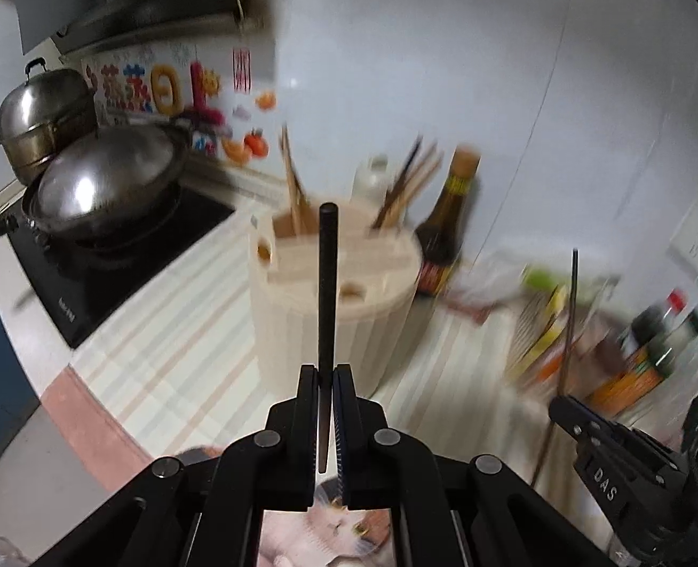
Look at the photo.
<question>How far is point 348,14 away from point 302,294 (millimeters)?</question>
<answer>roughly 382 mm</answer>
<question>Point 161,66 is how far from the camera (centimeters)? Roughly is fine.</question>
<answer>roughly 51 cm</answer>
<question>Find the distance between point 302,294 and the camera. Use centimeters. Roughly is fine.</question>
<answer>roughly 22 cm</answer>
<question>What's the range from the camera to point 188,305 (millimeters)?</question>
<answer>roughly 438 mm</answer>
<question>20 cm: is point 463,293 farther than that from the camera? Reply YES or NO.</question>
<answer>YES</answer>
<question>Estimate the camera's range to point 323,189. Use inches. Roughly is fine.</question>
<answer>roughly 22 in</answer>
